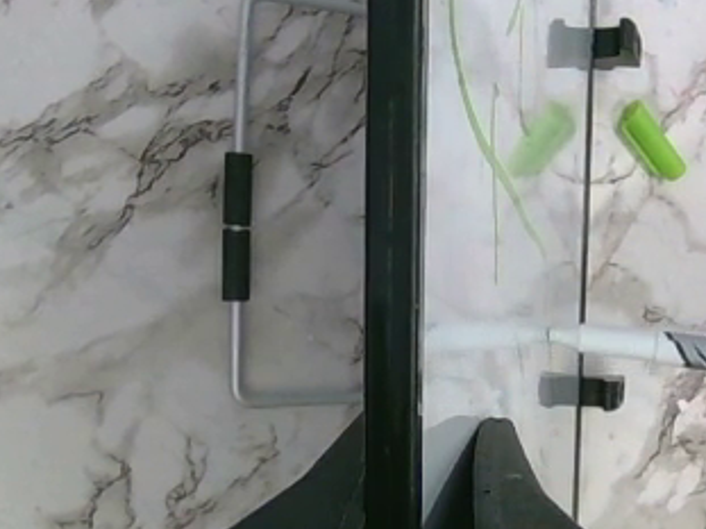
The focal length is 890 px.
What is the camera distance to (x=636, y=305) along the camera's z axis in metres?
0.413

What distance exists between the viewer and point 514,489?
103 millimetres

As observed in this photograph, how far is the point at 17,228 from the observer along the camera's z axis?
1.020 ft

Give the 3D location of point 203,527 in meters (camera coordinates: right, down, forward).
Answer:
(-0.056, 0.099, 0.338)

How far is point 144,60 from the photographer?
0.324m

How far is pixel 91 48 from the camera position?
0.318 m

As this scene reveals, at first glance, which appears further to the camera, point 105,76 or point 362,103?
point 362,103

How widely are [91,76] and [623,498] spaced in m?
0.297

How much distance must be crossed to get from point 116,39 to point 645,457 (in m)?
0.298

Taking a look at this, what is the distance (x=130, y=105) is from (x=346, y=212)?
87mm

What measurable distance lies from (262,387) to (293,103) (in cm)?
10.8

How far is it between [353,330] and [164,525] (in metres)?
0.102

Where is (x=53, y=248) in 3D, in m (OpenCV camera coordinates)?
(-0.100, -0.005, 0.315)

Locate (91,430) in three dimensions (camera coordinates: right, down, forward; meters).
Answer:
(-0.091, 0.059, 0.322)

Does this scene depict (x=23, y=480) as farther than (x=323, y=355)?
No

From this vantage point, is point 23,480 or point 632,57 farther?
point 632,57

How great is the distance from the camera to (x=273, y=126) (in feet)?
1.123

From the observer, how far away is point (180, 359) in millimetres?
332

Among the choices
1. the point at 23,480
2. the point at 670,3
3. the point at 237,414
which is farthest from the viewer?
the point at 670,3

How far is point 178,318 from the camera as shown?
332 mm

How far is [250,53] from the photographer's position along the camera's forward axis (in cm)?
33.8

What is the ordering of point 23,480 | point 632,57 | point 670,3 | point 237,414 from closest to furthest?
point 23,480
point 237,414
point 632,57
point 670,3

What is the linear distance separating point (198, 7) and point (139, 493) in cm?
17.5
